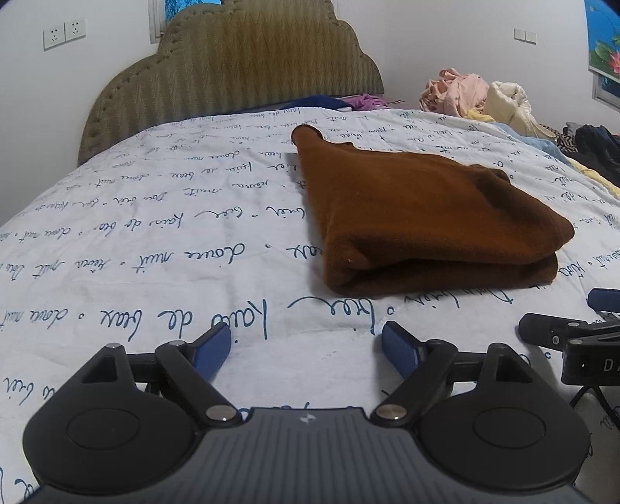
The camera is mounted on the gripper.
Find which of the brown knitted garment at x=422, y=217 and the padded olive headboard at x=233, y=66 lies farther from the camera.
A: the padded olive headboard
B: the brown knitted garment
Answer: A
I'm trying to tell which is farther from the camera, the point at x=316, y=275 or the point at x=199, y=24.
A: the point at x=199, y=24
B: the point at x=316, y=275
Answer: A
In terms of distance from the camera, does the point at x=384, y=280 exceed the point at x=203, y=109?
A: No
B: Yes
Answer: A
